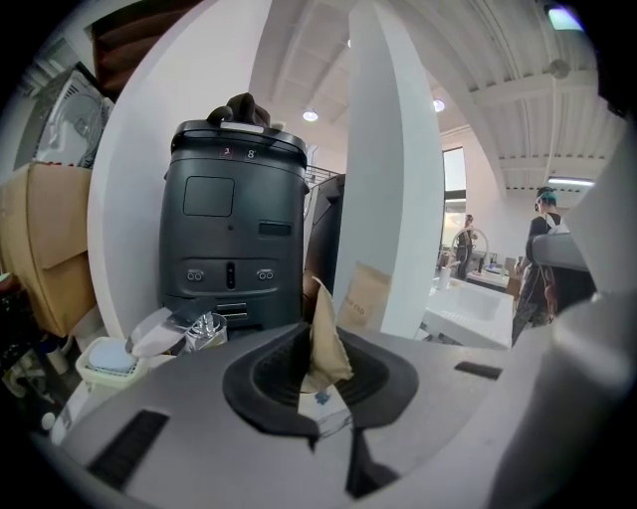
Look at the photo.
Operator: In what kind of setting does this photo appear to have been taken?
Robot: An indoor workspace or workshop
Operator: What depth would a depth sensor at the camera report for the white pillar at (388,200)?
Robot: 31 centimeters from the camera.
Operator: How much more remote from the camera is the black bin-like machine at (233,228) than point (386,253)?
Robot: 12 centimeters, approximately.
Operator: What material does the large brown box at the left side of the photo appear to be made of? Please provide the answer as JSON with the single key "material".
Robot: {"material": "cardboard"}
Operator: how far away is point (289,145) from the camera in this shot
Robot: Around 44 centimeters.
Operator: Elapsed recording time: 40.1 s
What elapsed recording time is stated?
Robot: 40.1 s
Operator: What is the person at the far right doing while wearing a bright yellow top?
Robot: The person at the far right is wearing a dark top, not a bright yellow one.
